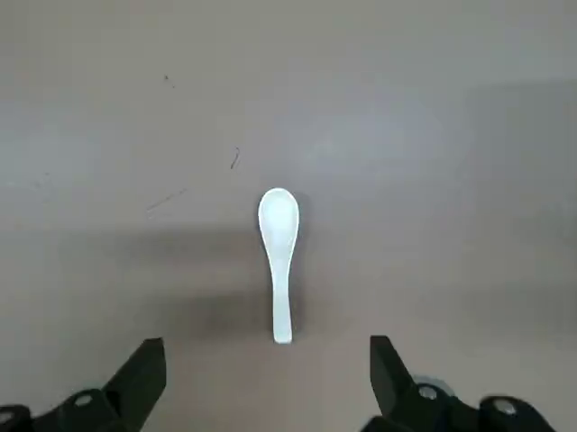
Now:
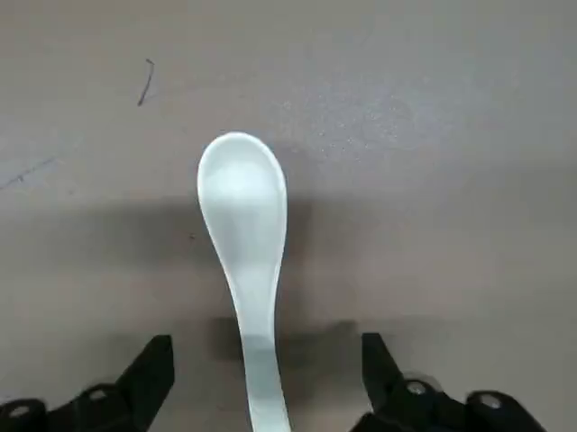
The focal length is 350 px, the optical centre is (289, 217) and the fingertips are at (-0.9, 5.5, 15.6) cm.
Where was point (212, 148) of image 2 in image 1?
[267, 195]
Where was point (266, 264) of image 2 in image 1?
[287, 254]
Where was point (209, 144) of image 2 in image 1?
[266, 192]
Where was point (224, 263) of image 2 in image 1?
[268, 252]
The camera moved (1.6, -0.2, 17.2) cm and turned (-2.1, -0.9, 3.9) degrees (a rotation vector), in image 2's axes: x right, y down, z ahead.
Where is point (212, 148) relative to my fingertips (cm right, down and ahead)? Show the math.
In image 1: (267, 195)
Lens distortion: small
Without the rotation = (267, 195) rotated by (2.1, 0.9, -3.9) degrees = (271, 183)
Parallax in x = 271 - 212 = 59 px
Pixels from centre = 271 - 289 = -18 px
Depth = (focal length * move right - pixels from centre * move ahead) / parallax = (350 * 1.6 - (-18) * 17.2) / 59 = (560 - (-309.6)) / 59 = 869.6 / 59 = 14.7 cm
Right of the camera = (x - centre x) * depth / focal length = (212 - 289) * 14.7 / 350 = -3.2 cm
Down from the camera = (y - centre y) * depth / focal length = (148 - 217) * 14.7 / 350 = -2.9 cm
From the fingertips = (right, down, depth) - fingertips = (-3.2, -2.9, 14.7) - (-0.9, 5.5, 15.6) = (-2.3, -8.4, -0.9) cm
Would the fingertips close on that exact spot? no
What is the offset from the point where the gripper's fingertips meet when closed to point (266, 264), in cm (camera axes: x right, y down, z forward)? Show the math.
In image 1: (287, 254)
Lens distortion: small
Without the rotation = (287, 254) rotated by (2.1, 0.9, -3.9) degrees = (295, 241)
Parallax in x = 295 - 266 = 29 px
Pixels from centre = 295 - 289 = 6 px
Depth = (focal length * move right - pixels from centre * move ahead) / parallax = (350 * 1.6 - 6 * 17.2) / 29 = (560 - 103.2) / 29 = 456.8 / 29 = 15.8 cm
Right of the camera = (x - centre x) * depth / focal length = (266 - 289) * 15.8 / 350 = -1.0 cm
Down from the camera = (y - centre y) * depth / focal length = (264 - 217) * 15.8 / 350 = 2.1 cm
From the fingertips = (right, down, depth) - fingertips = (-1.0, 2.1, 15.8) - (-0.9, 5.5, 15.6) = (-0.1, -3.4, 0.2) cm
Would the fingertips close on that exact spot? no
